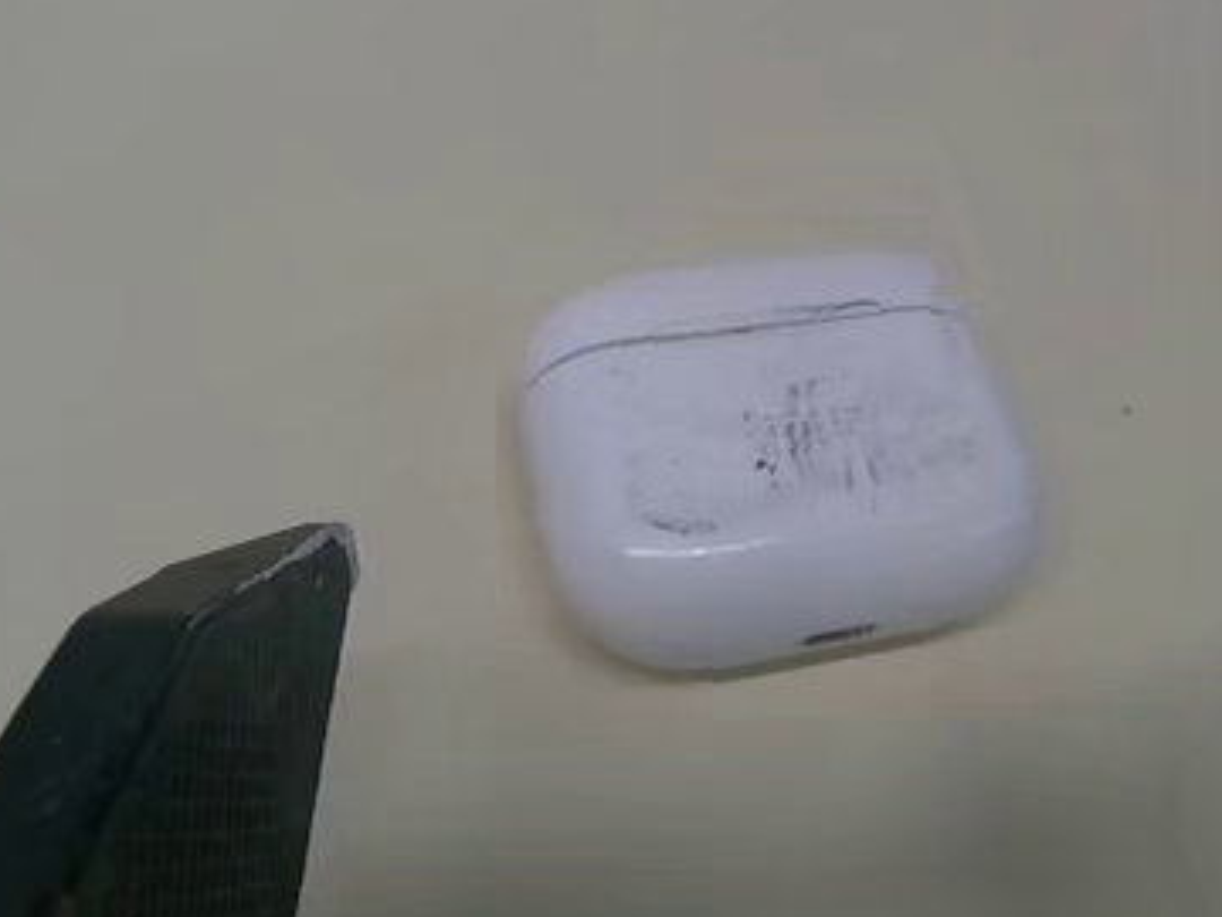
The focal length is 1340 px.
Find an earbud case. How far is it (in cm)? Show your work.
Location: (775, 470)
Opposite edges: (530, 506), (1006, 411)
Span in the image = sqrt((1006 - 530)^2 + (506 - 411)^2) = 485 px
Real span ≈ 4.7 cm
Distance from the camera = focal length * real span / span in the image = 1340 * 4.7 / 485 = 13.0 cm
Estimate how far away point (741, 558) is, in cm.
11.8
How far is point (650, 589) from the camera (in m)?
0.118
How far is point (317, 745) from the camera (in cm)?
9.1
